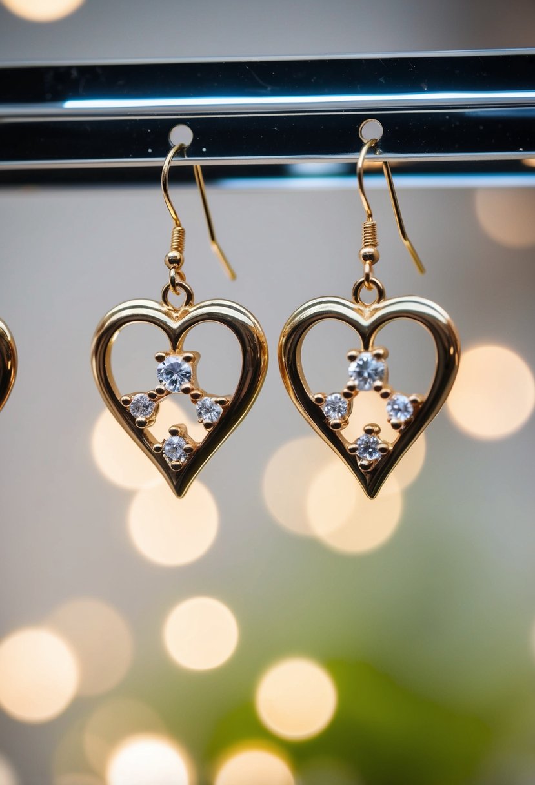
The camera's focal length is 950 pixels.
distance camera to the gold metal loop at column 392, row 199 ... 10.5 centimeters
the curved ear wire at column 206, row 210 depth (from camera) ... 11.4 centimeters
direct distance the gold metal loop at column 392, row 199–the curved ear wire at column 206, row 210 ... 2.3 centimeters
